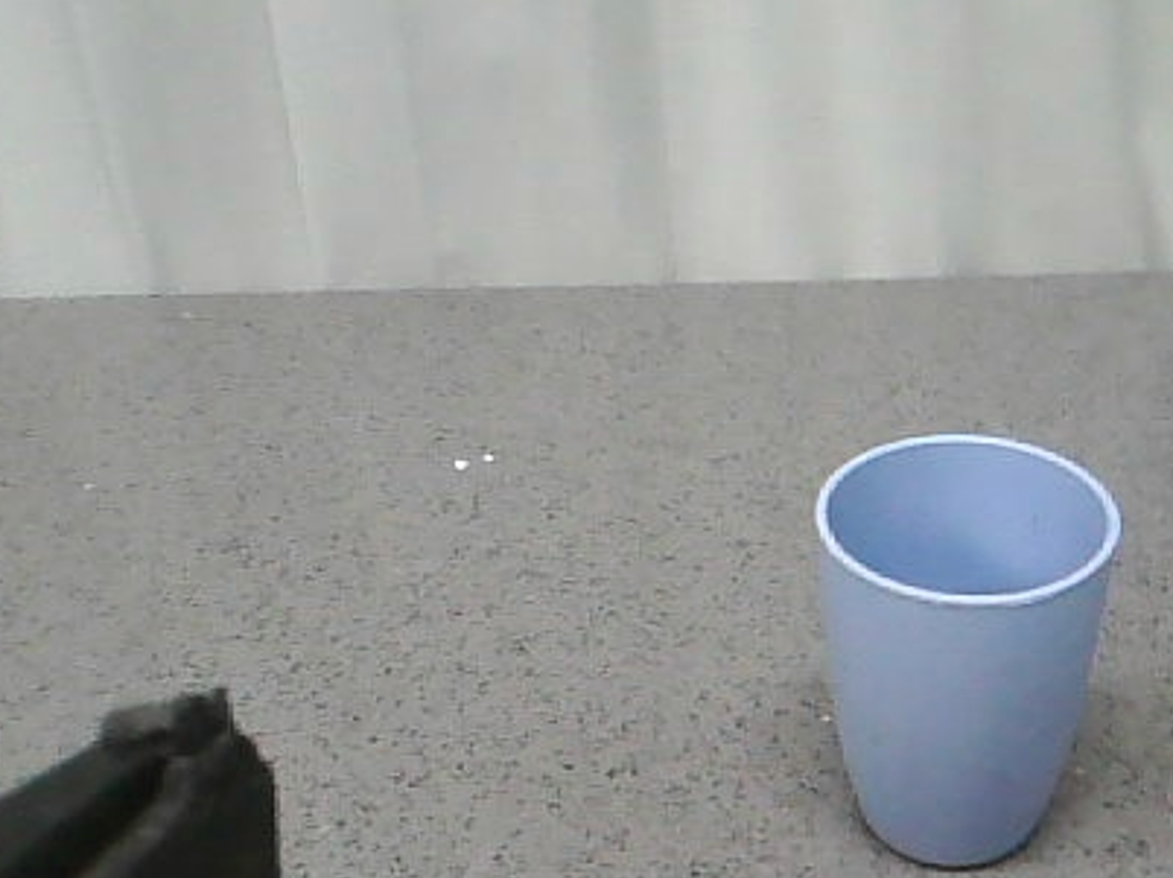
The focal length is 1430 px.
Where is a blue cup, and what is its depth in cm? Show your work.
Position in the image: (967, 544)
Edges: (967, 436), (967, 864)
Apparent size = 864 - 436 = 428 px
Actual size ~ 12.0 cm
Distance from the camera = focal length * actual size / apparent size = 1430 * 12.0 / 428 = 40.1 cm
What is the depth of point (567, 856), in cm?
41.5
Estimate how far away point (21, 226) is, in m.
0.731
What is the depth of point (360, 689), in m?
0.479
